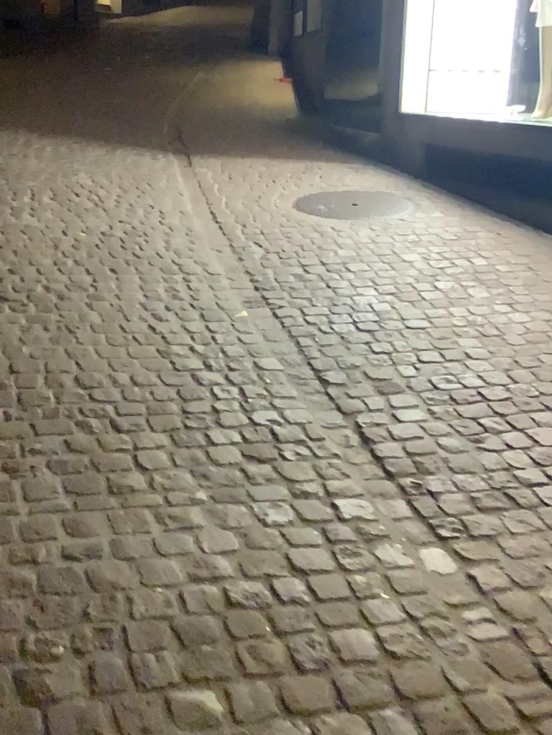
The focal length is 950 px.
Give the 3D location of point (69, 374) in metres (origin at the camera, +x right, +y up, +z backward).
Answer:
(-0.65, -0.02, -3.01)

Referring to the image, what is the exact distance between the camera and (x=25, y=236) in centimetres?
430

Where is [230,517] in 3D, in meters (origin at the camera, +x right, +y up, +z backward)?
(-0.11, -0.37, -2.37)

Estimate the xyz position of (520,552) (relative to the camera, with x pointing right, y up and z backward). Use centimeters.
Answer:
(59, -45, -233)

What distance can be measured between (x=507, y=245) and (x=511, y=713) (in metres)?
3.23

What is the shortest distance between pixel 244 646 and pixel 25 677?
0.43 m

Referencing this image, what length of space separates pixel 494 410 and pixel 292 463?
76cm

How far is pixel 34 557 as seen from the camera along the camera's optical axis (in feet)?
6.90

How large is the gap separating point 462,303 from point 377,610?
209 cm

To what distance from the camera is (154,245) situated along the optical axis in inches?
175

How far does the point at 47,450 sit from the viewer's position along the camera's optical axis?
255 centimetres

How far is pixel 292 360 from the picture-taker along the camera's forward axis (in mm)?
3317

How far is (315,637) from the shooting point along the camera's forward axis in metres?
1.98

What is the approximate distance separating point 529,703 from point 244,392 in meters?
1.44

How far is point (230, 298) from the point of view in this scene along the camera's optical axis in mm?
3861

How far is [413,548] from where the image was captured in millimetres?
2318

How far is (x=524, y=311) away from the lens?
12.6ft
